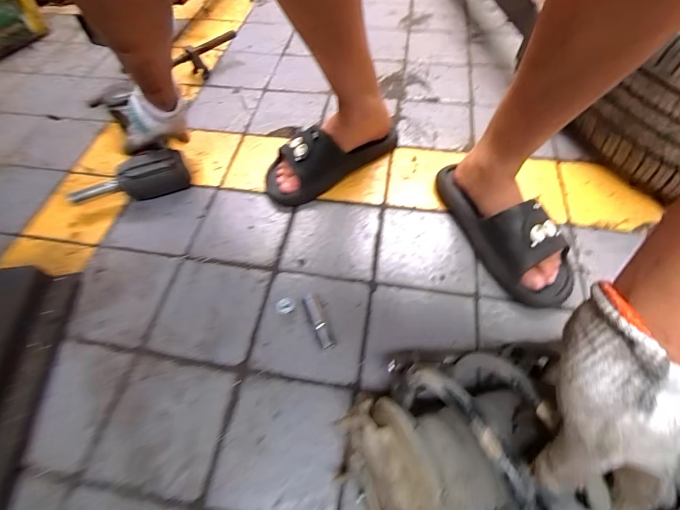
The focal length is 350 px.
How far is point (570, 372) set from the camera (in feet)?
0.71

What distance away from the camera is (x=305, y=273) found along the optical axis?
0.54 metres

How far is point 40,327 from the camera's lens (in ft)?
1.65

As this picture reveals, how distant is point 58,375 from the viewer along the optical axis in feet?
1.60

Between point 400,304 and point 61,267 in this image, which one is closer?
point 400,304

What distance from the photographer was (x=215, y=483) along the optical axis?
410 millimetres

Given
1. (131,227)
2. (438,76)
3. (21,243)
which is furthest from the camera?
(438,76)

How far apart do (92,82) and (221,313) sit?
795mm

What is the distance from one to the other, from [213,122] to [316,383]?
0.59 meters

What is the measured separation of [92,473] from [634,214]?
0.87 metres

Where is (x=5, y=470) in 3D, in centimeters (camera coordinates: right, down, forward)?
(-41.1, 26.5, 42.5)

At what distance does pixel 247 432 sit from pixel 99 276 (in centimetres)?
35.3

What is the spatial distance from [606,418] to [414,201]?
451 mm

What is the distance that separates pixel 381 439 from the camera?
27.4 cm

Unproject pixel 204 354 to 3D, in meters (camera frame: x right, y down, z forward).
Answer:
(-0.188, 0.138, 0.480)

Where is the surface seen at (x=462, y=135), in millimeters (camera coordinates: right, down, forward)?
(243, -237, 687)

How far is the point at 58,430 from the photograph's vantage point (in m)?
0.45

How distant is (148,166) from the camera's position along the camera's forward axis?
1.907 ft

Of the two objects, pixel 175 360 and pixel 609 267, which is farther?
pixel 609 267

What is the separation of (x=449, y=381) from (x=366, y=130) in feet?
1.45

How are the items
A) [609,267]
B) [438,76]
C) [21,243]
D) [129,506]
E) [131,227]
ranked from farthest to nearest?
[438,76]
[21,243]
[131,227]
[609,267]
[129,506]

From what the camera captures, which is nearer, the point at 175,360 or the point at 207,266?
the point at 175,360

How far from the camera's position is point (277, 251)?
1.855 ft
